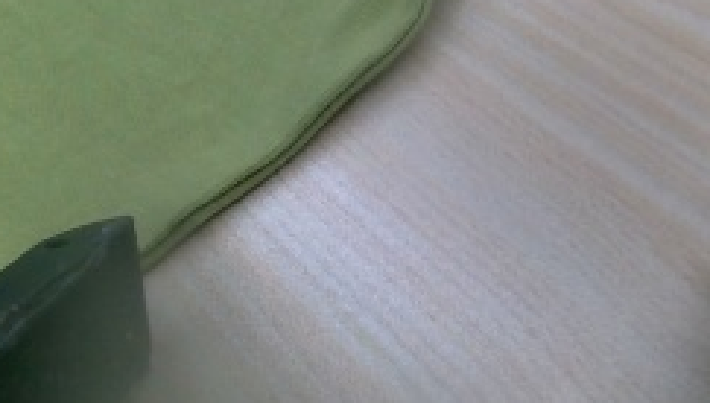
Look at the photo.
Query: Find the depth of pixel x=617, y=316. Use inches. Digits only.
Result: 3.8
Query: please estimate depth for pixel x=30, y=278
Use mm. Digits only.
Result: 69
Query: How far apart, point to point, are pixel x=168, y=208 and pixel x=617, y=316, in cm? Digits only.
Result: 7.6
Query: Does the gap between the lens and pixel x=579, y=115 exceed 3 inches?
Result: Yes.
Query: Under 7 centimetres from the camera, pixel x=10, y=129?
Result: No.
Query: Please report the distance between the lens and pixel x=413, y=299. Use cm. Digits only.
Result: 10.1
